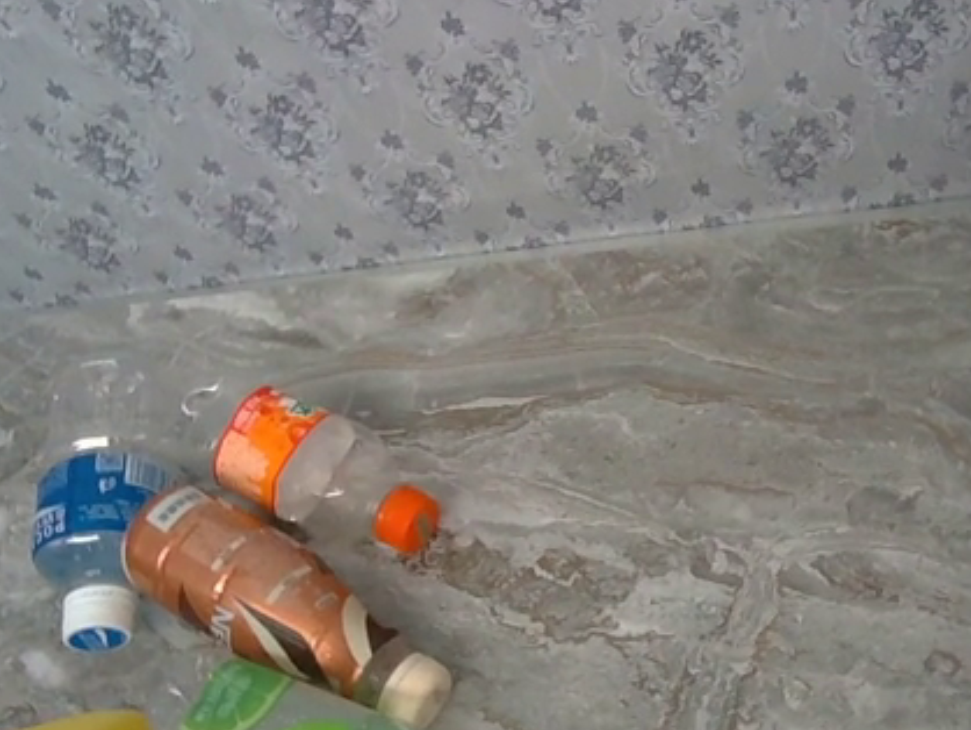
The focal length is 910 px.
**Question:** If the brown-labelled bottle at [205, 559] slid sideways at a constant speed, which way, right or left, would get it out of the photo later?
**Answer:** right

**Question:** In the picture, is moving to the brown-labelled bottle at [205, 559] from the centre a move towards or away from the left edge?
**Answer:** towards

